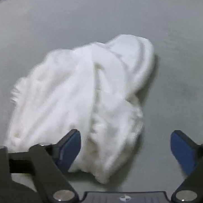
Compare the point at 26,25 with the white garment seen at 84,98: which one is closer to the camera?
white garment seen at 84,98
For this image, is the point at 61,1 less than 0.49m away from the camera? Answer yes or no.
No.
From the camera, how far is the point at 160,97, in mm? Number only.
232
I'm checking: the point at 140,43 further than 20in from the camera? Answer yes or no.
No.
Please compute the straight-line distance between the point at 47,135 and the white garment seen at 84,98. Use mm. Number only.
54
